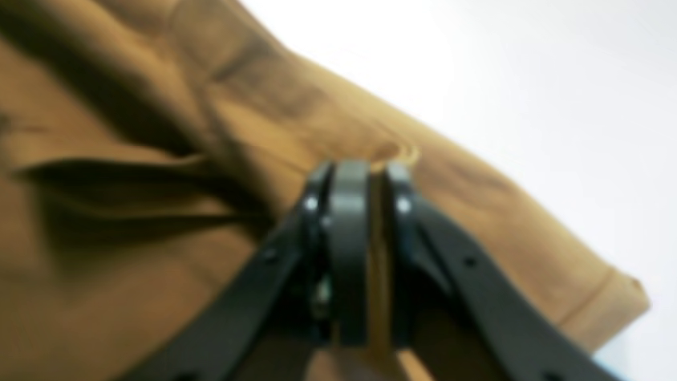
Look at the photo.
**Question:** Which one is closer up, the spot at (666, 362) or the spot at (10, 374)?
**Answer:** The spot at (10, 374).

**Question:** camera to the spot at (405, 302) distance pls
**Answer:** ~0.093 meters.

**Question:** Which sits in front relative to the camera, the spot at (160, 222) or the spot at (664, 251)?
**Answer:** The spot at (160, 222).

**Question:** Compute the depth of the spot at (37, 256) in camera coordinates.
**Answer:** ~0.166 meters.

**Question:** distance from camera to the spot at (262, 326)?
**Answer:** ~0.068 meters.

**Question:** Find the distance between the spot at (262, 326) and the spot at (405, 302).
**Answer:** ~0.036 meters.

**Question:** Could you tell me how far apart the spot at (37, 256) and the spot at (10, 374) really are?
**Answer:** ~0.042 meters.

